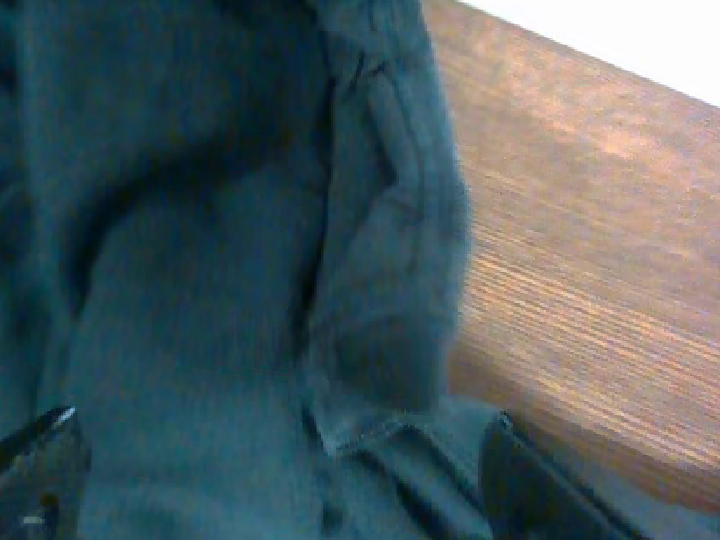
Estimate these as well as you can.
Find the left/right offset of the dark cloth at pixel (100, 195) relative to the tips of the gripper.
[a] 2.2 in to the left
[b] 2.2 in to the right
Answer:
a
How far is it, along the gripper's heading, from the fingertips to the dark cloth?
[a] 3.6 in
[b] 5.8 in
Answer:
a
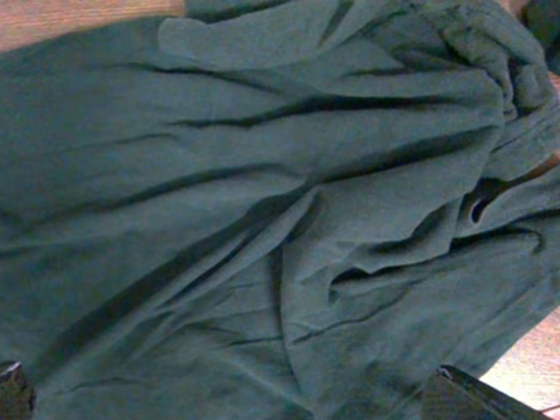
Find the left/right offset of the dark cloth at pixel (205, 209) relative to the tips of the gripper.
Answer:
0.7 in to the left.
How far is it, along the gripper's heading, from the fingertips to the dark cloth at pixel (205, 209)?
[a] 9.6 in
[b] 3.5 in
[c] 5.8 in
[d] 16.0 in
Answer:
a
